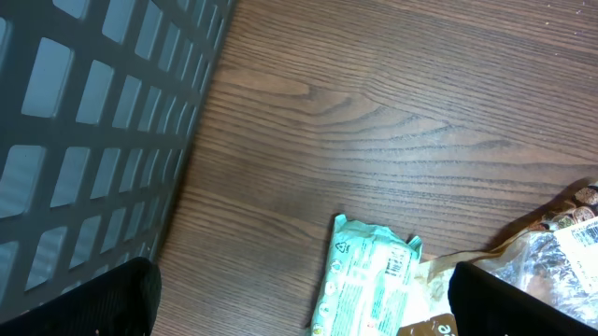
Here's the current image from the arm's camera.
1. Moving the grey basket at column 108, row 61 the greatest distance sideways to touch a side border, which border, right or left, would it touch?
Right.
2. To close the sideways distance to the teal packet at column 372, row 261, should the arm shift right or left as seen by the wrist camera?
Right.
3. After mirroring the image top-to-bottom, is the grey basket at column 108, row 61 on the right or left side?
Left.
